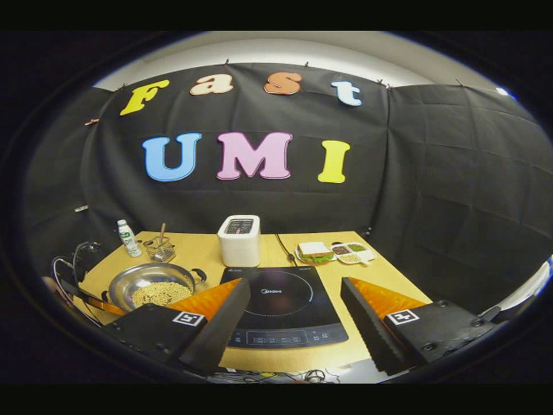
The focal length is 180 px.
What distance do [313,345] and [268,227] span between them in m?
0.827

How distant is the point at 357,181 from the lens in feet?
3.249

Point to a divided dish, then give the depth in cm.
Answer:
(352,253), 61.4 cm

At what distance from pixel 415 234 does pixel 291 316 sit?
90.8 cm

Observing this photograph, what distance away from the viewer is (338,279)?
1.562ft

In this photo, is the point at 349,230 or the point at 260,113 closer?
the point at 260,113

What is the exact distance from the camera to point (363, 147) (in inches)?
36.23

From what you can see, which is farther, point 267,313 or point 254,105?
point 254,105

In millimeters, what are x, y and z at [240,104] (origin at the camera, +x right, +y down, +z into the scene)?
(-219, -660, 778)

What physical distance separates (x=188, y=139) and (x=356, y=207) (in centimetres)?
113.5

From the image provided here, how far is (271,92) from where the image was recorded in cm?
76.6

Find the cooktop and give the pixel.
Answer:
(282, 305)

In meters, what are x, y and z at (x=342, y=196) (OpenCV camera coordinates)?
(0.398, -0.079, 1.012)

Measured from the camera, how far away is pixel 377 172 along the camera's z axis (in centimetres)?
98.1

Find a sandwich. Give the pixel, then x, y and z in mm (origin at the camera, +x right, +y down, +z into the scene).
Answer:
(314, 252), at (127, 174, 570)

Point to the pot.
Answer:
(124, 286)

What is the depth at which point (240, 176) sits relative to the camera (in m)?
0.921

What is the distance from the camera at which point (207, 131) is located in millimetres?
810

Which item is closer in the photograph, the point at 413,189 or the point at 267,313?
the point at 267,313

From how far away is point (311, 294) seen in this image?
0.389 metres

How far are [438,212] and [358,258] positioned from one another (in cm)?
58.9
